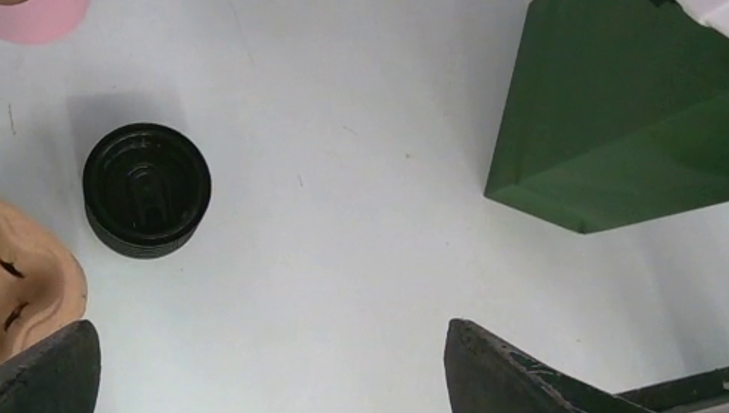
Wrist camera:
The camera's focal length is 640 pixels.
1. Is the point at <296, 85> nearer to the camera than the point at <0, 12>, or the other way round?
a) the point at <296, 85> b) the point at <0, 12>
b) the point at <0, 12>
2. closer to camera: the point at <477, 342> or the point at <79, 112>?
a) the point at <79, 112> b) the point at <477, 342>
b) the point at <477, 342>
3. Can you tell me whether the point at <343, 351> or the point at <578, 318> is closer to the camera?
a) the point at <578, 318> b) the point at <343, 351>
b) the point at <343, 351>
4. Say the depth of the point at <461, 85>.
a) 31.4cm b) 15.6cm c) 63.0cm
c) 63.0cm
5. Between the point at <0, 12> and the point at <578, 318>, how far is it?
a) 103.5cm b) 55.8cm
b) 55.8cm
